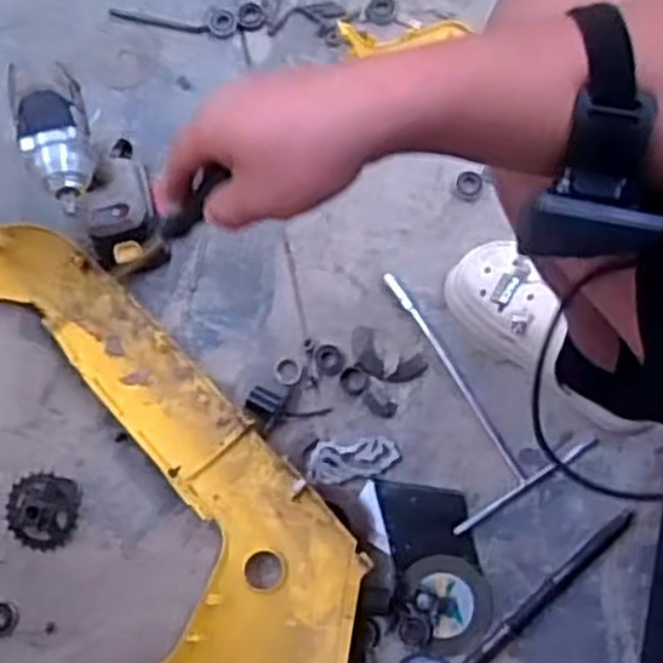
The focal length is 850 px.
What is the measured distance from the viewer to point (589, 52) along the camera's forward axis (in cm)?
39.5

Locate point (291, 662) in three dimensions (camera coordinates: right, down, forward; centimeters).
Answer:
(-4.2, 35.3, 89.2)

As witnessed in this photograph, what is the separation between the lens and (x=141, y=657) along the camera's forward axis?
3.017 ft

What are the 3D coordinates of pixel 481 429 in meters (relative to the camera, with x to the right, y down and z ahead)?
(0.168, 0.110, 0.940)

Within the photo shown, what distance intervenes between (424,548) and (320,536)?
0.115m

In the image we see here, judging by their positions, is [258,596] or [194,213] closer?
[194,213]

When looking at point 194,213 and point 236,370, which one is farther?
point 236,370

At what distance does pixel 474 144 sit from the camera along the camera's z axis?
16.63 inches

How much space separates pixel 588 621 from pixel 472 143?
2.096 ft

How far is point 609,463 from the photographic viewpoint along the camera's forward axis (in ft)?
3.003

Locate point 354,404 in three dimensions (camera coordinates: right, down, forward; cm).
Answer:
(2.7, 8.3, 96.2)

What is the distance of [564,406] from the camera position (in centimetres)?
93.3

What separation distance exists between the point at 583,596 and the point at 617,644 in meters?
0.061

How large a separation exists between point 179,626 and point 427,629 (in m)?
0.270

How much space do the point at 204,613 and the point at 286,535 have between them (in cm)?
11.7

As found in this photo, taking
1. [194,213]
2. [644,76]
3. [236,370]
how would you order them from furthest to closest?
1. [236,370]
2. [194,213]
3. [644,76]

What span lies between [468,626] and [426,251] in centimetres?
42.8

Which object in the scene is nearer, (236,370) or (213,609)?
(213,609)

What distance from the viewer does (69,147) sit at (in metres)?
0.794

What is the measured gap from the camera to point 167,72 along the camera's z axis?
1095 millimetres

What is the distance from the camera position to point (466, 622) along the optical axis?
880 millimetres

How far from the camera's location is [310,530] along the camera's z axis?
0.903 metres

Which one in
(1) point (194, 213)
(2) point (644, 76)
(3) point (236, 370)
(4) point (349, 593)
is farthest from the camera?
(3) point (236, 370)
